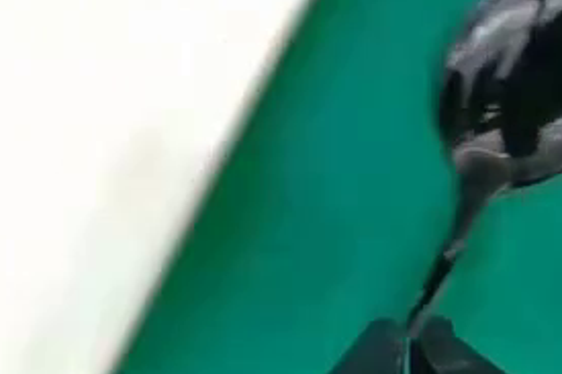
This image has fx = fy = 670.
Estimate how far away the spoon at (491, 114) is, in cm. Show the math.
Physical size ≈ 3.7 cm
Edge pixels: (443, 67), (554, 176)
Size in the image = √((554 − 443)² + (176 − 67)²) = 156 px
Depth = focal length × physical size / size in the image = 670 × 3.7 / 156 = 15.9 cm
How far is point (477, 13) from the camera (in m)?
0.155
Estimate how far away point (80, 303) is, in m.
0.175
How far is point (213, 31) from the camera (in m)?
0.162
